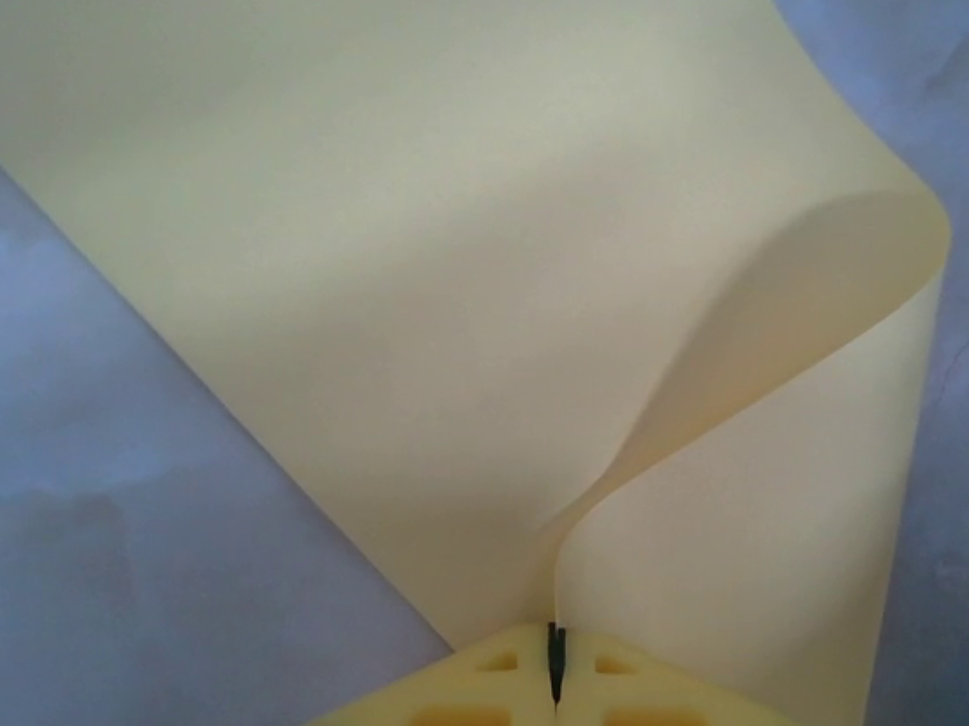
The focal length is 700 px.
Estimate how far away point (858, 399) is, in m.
0.112
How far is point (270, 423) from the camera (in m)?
0.082
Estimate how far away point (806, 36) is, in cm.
10.6
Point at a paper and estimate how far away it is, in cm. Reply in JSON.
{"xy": [483, 244], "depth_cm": 9.0}
